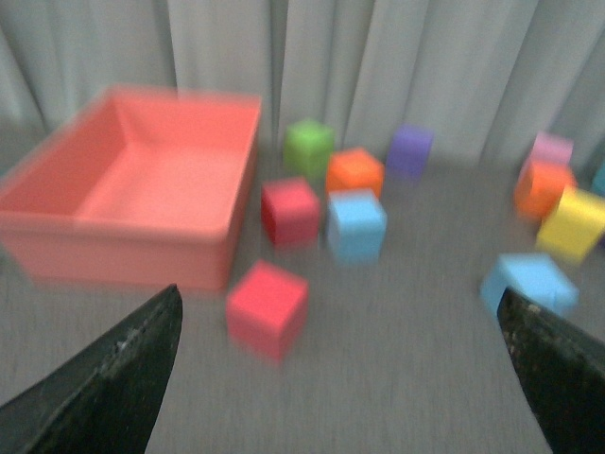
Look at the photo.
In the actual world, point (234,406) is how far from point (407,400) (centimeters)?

16.0 cm

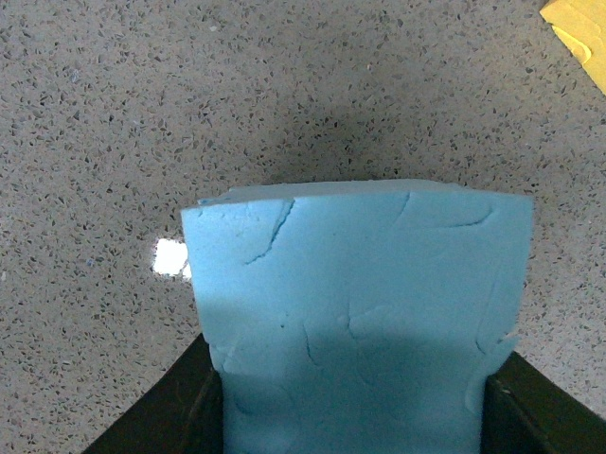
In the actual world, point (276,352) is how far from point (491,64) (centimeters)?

18.0 cm

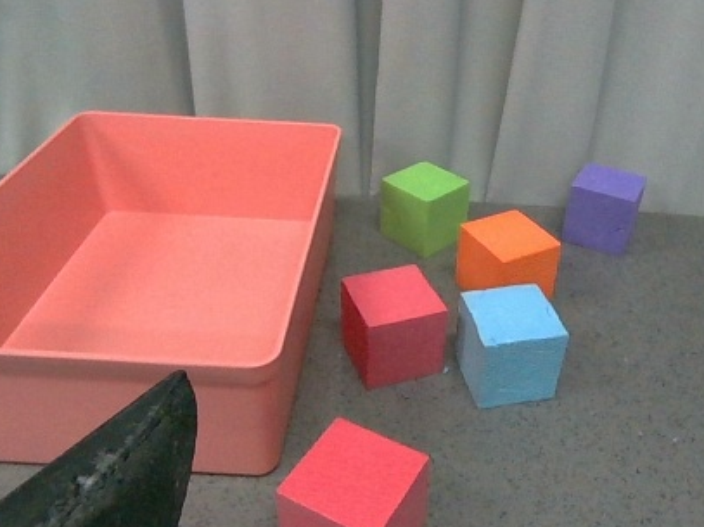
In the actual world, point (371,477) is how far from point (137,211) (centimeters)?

44.5 cm

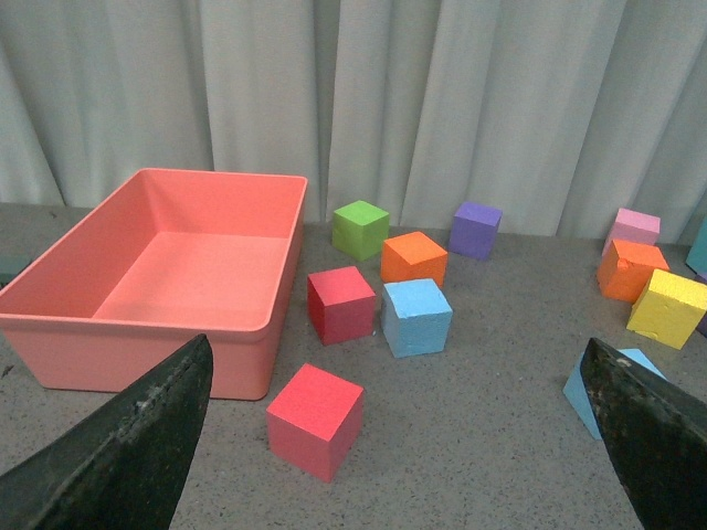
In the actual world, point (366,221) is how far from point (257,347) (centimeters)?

29.9 cm

